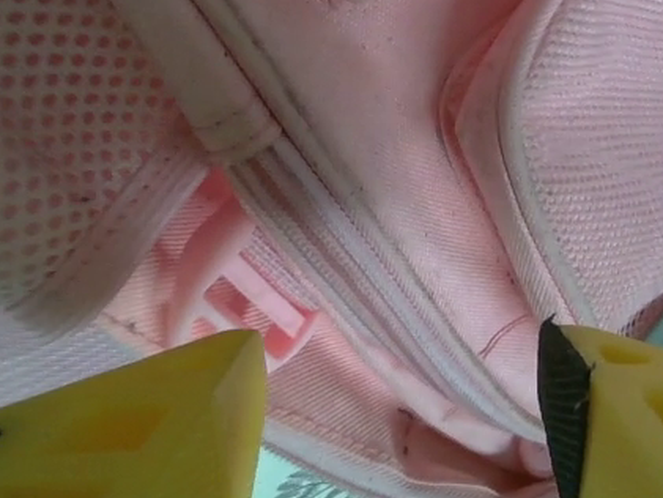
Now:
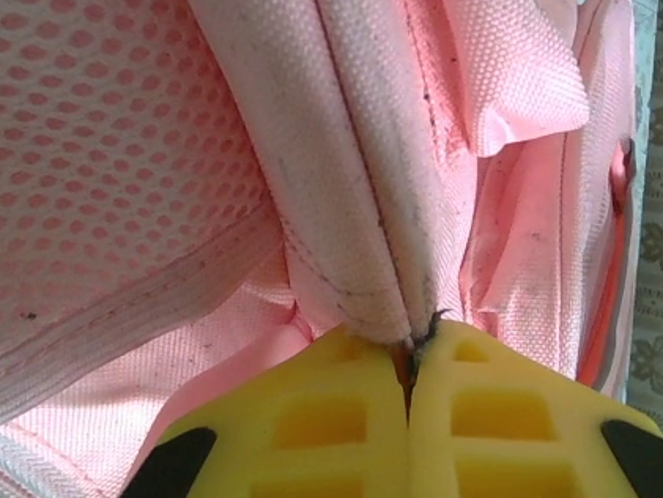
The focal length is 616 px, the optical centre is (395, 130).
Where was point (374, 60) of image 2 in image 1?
moved
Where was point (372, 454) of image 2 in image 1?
on the gripper
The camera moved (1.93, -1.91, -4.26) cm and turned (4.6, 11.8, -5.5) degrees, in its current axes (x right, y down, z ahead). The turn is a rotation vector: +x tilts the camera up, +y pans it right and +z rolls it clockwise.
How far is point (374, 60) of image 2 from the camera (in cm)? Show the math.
Match in image 1: it moved, so can't triangulate
Estimated depth ≈ 7.2 cm
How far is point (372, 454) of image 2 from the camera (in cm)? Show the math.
Match in image 1: it moves with the camera, so can't triangulate
Estimated depth ≈ 5.9 cm
